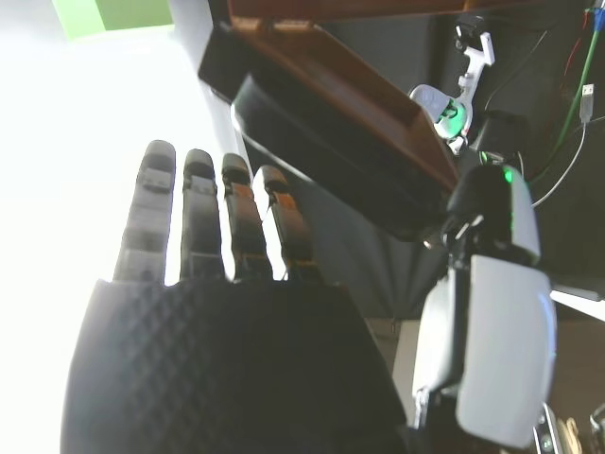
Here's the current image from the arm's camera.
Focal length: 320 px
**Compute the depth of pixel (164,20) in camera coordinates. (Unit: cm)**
About 23.3 centimetres from the camera.

